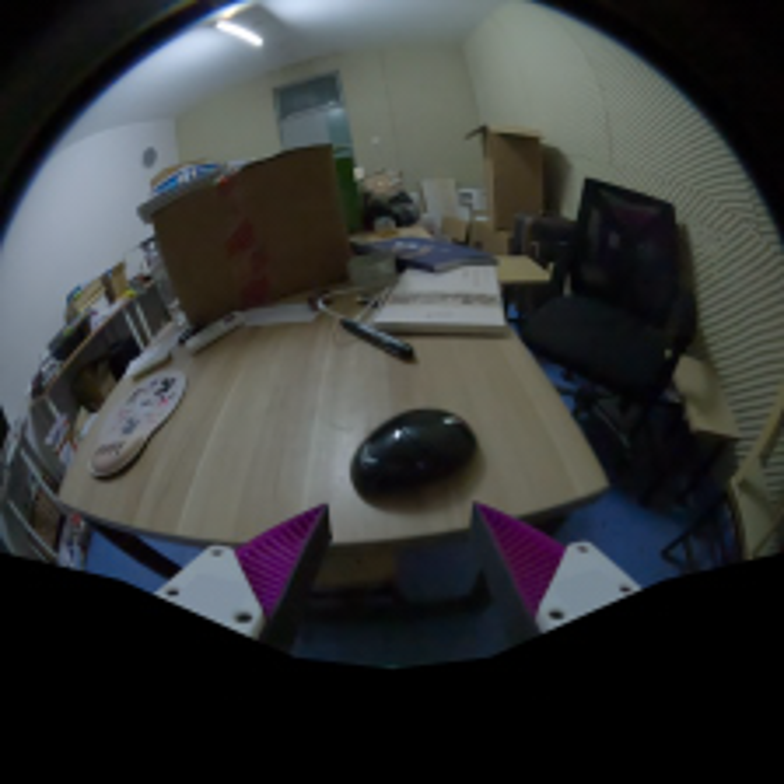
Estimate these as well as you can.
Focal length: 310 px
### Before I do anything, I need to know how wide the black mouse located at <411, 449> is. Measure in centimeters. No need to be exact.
5

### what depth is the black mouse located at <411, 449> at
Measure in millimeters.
221

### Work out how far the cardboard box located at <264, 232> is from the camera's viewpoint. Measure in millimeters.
515

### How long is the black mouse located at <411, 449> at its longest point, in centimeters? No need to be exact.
10

